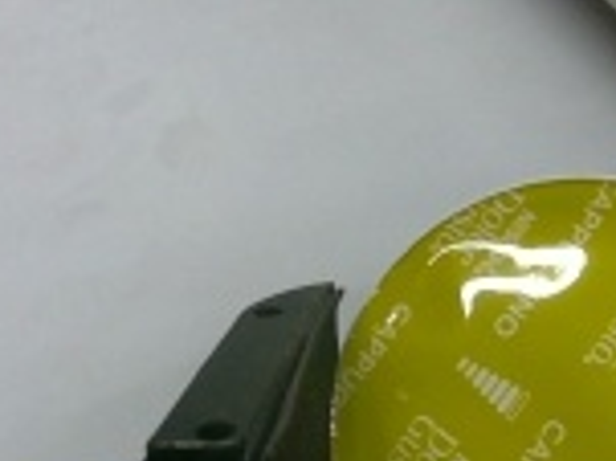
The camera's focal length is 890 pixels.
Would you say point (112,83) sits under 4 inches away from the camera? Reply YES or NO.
NO
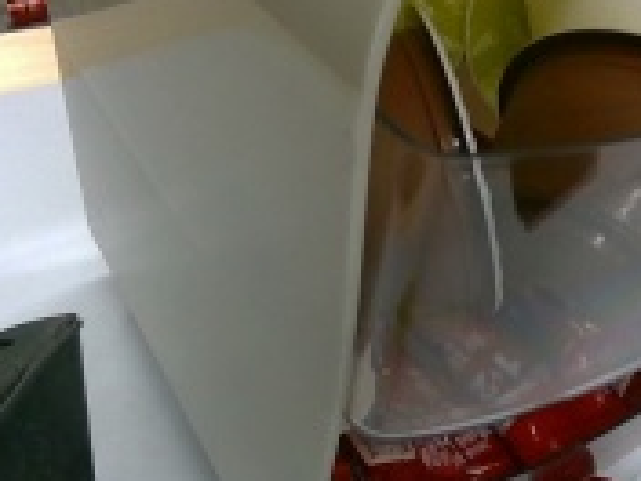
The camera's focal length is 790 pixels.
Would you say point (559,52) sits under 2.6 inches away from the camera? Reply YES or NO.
NO
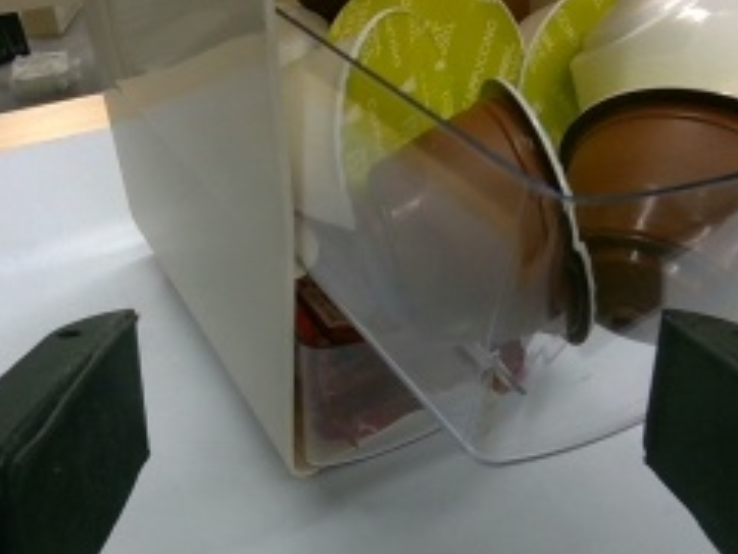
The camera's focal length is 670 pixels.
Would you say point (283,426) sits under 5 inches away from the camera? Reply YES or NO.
NO
